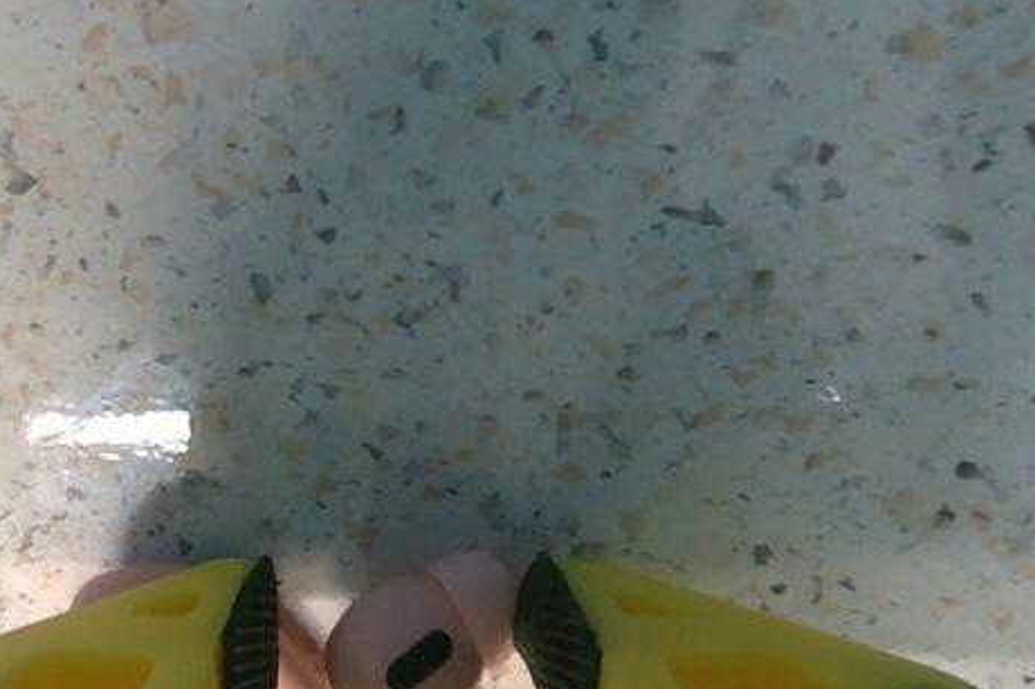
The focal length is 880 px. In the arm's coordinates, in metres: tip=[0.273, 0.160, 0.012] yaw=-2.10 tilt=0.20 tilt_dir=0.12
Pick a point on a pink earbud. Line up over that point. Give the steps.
Pink earbud: at (411, 654)
Going straight down, the gripper lands at: (404, 602)
Offset right in the picture ≈ 0.001 m
Offset up in the picture ≈ 0.000 m
Picture right, in the arm's axes = (cos(yaw), sin(yaw)) = (cos(-2.10), sin(-2.10)) = (-0.505, -0.863)
Picture up, in the arm's axes = (-sin(yaw), cos(yaw)) = (0.863, -0.505)
Move = offset right × picture right + offset up × picture up = 0.001 × (-0.505, -0.863) + 0.000 × (0.863, -0.505) = (-0.001, -0.001) m
New position = tip + move = (0.273, 0.160) + (-0.001, -0.001) = (0.272, 0.159) m
Distance to move = √((-0.001)² + (-0.001)²) = 0.001 m
Already lined up (within 0.02 m)? 0.001 < 0.02, so yes
